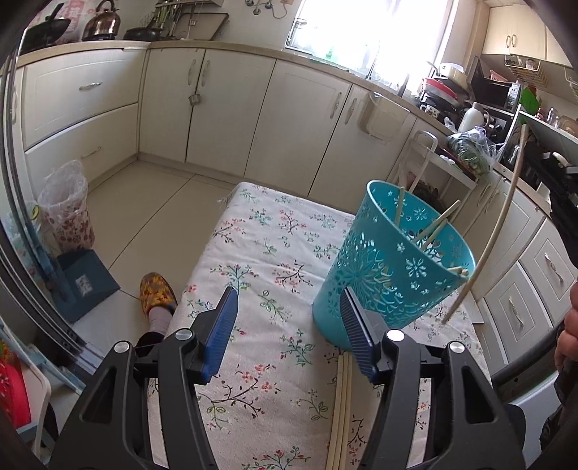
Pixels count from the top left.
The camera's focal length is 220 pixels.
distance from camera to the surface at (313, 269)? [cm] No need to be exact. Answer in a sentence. Seen from the camera, the surface at (313, 269) lies at a depth of 31 centimetres.
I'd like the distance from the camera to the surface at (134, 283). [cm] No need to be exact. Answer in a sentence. Along the camera's viewing axis, the surface at (134, 283) is 62 centimetres out.
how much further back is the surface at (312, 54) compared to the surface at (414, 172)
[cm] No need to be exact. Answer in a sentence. From the camera, the surface at (312, 54) is more distant than the surface at (414, 172) by 29 centimetres.
